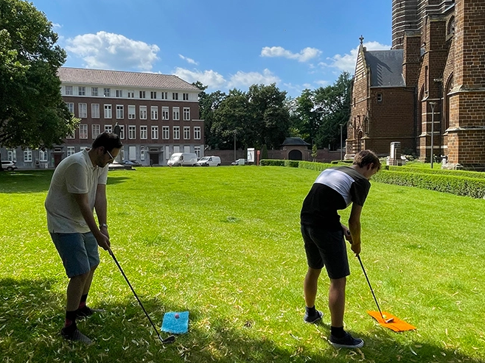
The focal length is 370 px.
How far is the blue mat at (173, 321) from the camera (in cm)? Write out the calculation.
Opposite edges: (161, 323), (188, 323)
True size ≈ 29.8 cm
Apparent size = 188 − 161 = 27 px
Depth = focal length × true size / apparent size = 370 × 29.8 / 27 = 408.4 cm
